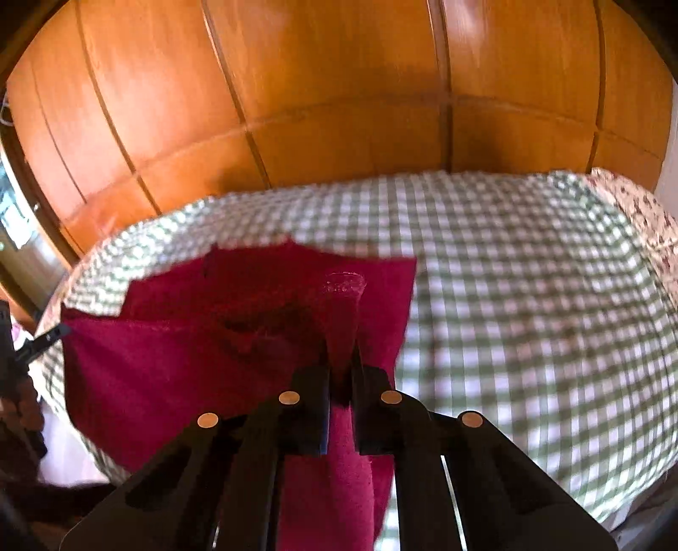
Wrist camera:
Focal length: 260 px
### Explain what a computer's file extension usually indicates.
It usually indicates the file's format, which helps the computer choose a program to open it.

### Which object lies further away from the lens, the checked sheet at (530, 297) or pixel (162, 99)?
Pixel (162, 99)

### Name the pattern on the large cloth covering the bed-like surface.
green and white checks

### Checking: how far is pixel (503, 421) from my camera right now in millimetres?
165 mm

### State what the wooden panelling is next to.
the far edge of the checked surface

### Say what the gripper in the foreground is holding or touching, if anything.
It is gripping a piece of dark red cloth.

